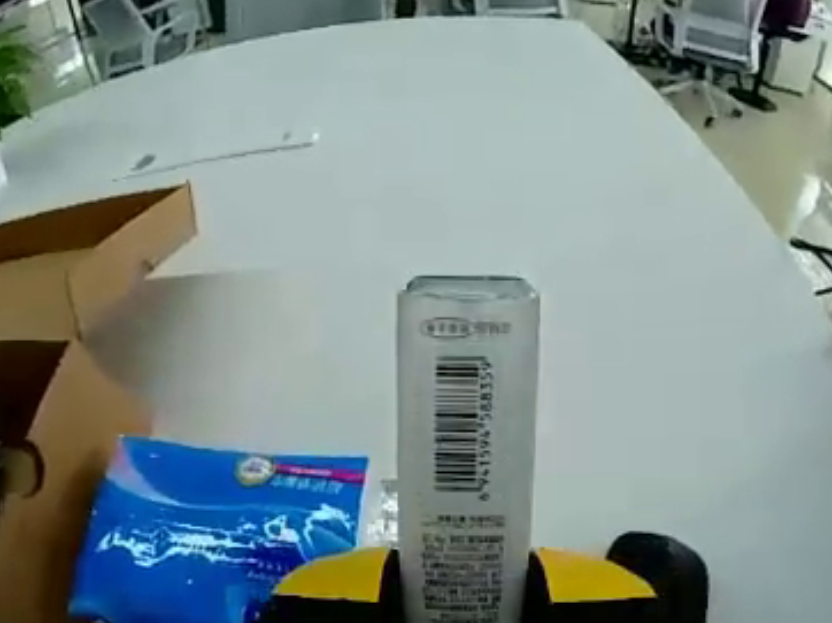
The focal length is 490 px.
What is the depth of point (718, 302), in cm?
32.0
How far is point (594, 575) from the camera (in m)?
0.088
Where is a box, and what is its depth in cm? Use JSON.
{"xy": [47, 286], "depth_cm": 27.0}
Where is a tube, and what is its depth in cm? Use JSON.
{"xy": [465, 327], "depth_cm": 8.8}
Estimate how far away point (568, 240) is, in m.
0.366
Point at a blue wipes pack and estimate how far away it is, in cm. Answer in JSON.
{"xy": [201, 532], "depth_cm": 16.4}
